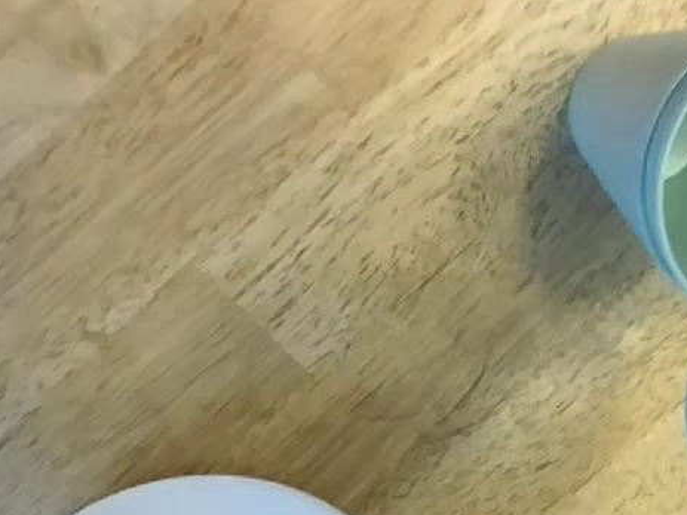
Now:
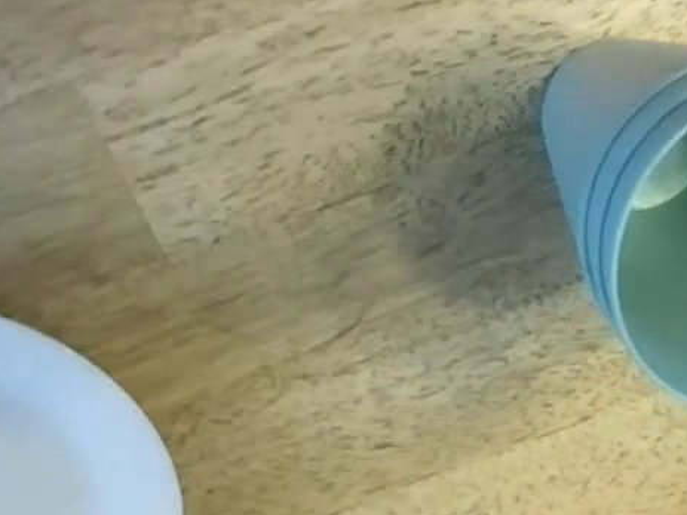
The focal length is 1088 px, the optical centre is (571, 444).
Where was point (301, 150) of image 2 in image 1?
[389, 244]
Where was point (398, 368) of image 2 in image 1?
[532, 395]
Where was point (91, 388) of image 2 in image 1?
[293, 505]
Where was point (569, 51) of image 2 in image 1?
[578, 68]
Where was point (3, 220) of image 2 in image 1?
[178, 395]
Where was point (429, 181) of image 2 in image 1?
[502, 227]
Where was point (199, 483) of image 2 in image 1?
out of view
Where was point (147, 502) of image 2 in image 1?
out of view
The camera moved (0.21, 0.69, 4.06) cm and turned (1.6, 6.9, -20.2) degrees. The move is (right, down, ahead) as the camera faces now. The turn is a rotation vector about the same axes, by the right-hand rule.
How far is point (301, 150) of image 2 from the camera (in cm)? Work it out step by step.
In image 1: (389, 244)
Lens distortion: small
Without the rotation = (389, 244) rotated by (-1.6, -6.9, 20.2) degrees = (333, 196)
Shift in y = 196 − 150 = 46 px
Pixels from centre = 196 − 444 = -248 px
Depth = (focal length × move down − pixels from centre × move ahead) ÷ shift = (1088 × 0.69 − (-248) × 4.06) ÷ 46 = (750.72 − (-1006.88)) ÷ 46 = 1757.6 ÷ 46 = 38.2 cm
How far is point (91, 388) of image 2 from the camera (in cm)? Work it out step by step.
In image 1: (293, 505)
Lens distortion: small
Without the rotation = (293, 505) rotated by (-1.6, -6.9, 20.2) degrees = (141, 411)
Shift in x = 141 − 91 = 50 px
Pixels from centre = 141 − 571 = -430 px
Depth = (focal length × move right − pixels from centre × move ahead) ÷ shift = (1088 × 0.21 − (-430) × 4.06) ÷ 50 = (228.48 − (-1745.8)) ÷ 50 = 1974.28 ÷ 50 = 39.5 cm
